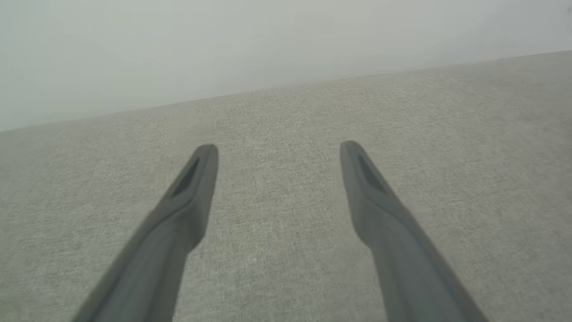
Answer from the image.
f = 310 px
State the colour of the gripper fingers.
The gripper fingers are dark grey.
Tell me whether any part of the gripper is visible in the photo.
Yes, part of the gripper is visible.
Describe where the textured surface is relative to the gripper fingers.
The textured surface is behind the two gripper fingers, filling the view between and around them.
The spot at pixel (22, 306) — depth?
17.7 centimeters
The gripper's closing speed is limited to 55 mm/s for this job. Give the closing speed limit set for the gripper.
55 mm/s
